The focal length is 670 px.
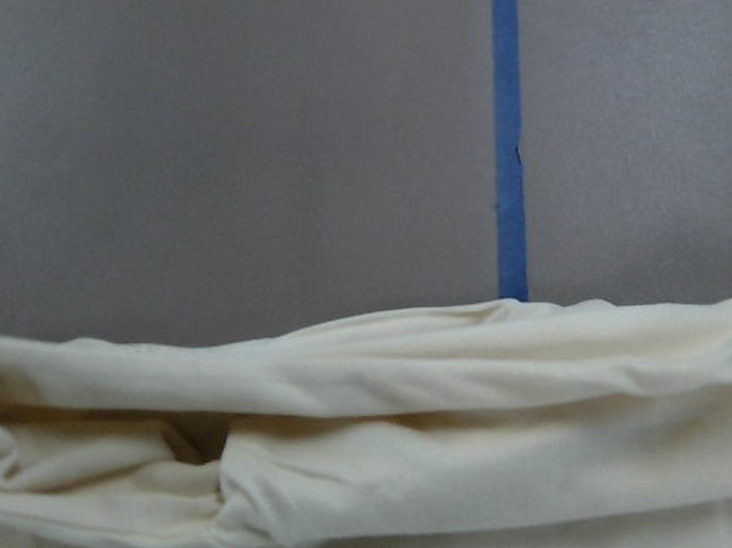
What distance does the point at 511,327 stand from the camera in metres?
0.208

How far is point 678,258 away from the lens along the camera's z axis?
0.223 m

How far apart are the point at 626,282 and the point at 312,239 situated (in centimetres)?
11.1

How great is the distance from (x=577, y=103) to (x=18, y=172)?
218 mm

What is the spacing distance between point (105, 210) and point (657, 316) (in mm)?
200

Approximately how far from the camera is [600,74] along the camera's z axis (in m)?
0.248

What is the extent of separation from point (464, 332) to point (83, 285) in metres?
0.141

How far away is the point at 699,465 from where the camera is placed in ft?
0.633

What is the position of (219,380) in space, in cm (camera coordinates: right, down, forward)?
(-4.3, 3.1, 20.1)

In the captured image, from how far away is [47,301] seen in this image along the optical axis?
0.252m

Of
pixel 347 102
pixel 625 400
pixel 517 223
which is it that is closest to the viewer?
pixel 625 400

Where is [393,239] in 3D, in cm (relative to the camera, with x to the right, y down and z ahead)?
(1.0, -1.3, 24.0)

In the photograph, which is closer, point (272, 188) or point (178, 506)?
point (178, 506)

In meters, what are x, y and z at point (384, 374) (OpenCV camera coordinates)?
(0.006, 0.029, 0.196)

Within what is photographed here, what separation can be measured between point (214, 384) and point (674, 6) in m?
0.218

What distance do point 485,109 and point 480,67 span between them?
1.9 centimetres

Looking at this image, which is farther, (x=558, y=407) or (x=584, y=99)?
(x=584, y=99)

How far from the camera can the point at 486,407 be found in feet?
0.633

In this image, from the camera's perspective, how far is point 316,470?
7.48 inches

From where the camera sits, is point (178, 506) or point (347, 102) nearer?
point (178, 506)

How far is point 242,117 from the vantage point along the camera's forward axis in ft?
0.866

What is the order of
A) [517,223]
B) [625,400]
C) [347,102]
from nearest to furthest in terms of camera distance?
[625,400]
[517,223]
[347,102]

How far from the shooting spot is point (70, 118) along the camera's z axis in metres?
0.275
